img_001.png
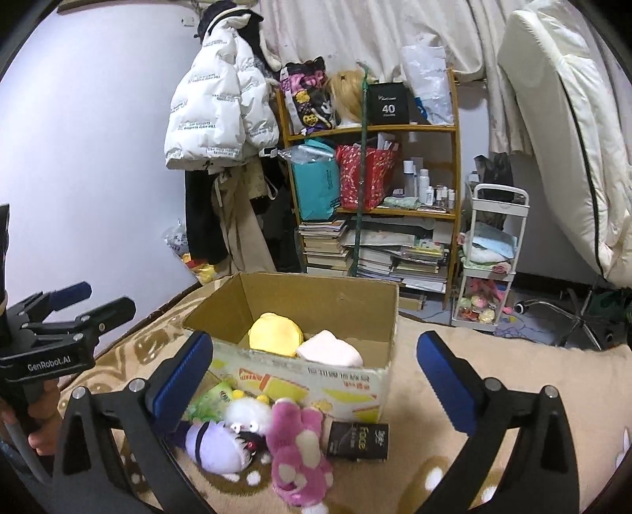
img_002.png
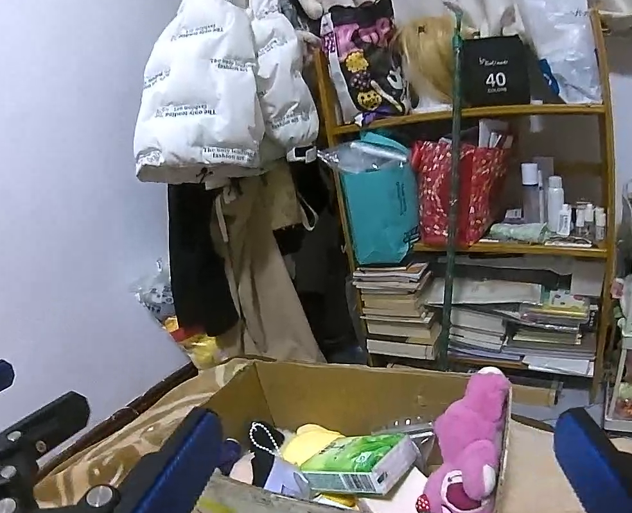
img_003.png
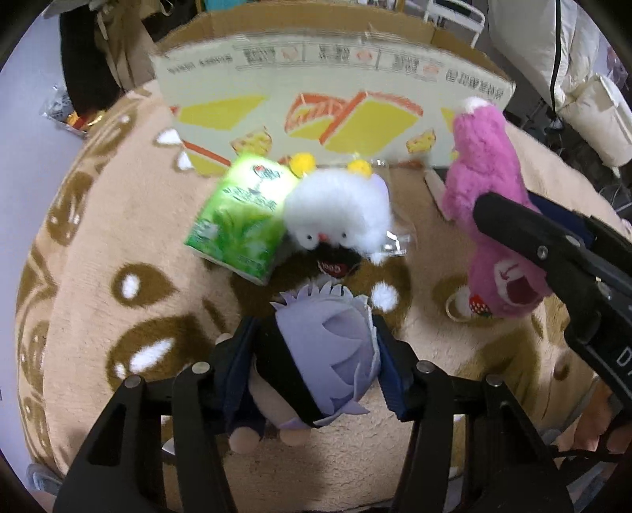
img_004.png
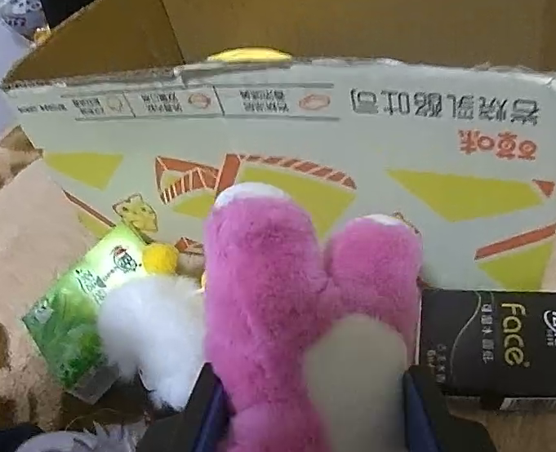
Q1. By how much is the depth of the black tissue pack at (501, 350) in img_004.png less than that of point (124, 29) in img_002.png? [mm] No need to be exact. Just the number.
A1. 921

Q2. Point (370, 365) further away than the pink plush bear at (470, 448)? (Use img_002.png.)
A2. yes

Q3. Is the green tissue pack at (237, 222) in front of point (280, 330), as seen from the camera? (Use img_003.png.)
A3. no

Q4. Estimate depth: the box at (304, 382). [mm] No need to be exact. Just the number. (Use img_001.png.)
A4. 221

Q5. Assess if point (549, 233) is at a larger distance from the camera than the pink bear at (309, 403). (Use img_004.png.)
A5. yes

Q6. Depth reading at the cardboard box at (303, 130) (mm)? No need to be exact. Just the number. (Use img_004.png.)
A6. 165

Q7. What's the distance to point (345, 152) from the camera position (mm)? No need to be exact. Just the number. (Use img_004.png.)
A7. 166

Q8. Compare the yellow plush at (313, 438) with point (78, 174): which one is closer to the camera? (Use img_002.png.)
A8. yellow plush at (313, 438)

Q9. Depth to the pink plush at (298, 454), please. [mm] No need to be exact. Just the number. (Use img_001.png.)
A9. 171

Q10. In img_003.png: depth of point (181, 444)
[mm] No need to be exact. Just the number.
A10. 40

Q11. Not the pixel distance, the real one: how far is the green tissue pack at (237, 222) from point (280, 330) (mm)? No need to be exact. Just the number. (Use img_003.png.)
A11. 69

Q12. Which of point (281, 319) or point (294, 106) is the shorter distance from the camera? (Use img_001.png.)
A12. point (281, 319)

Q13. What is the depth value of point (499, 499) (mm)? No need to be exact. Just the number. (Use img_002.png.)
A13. 166

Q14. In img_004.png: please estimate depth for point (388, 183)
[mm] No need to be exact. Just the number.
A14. 170

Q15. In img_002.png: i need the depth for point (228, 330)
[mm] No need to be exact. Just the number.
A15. 1152

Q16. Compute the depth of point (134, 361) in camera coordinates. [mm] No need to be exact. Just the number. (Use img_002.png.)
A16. 1204

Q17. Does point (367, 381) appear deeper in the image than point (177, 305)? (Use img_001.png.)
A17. no

